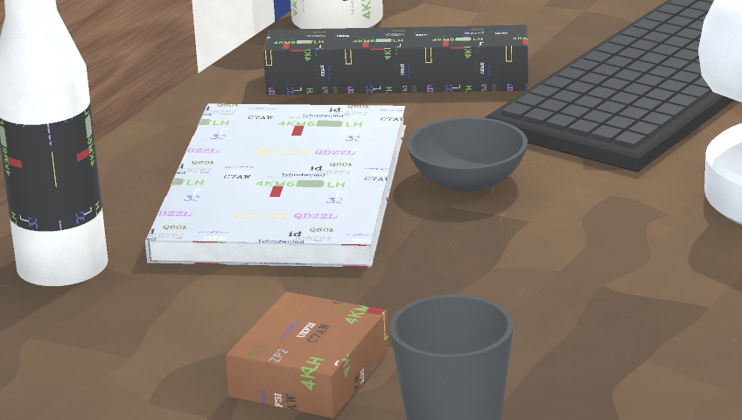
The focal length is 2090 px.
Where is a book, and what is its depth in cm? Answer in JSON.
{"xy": [281, 186], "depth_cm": 142.9}
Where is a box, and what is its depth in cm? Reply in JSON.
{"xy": [396, 59], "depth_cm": 159.0}
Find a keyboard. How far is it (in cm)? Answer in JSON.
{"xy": [624, 93], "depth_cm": 154.4}
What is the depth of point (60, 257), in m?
1.342
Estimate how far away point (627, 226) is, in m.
1.392
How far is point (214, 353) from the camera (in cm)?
126.8
